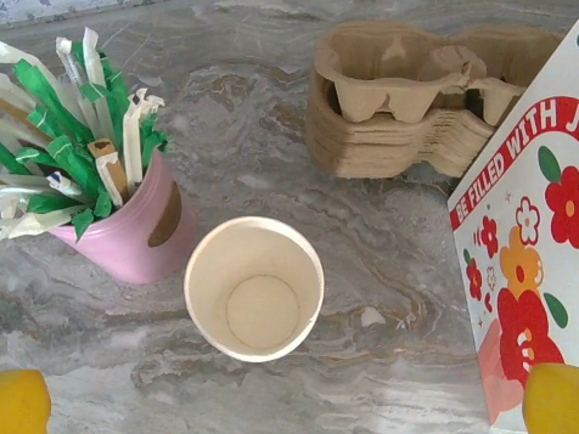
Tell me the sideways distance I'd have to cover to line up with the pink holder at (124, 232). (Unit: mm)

Best guess: 114 mm to the left.

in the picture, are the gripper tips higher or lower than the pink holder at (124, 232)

In the picture, the gripper tips appear lower than the pink holder at (124, 232).

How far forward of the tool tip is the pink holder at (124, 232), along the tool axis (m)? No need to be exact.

It's 0.24 m.

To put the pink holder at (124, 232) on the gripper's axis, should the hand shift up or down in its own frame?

Move down.

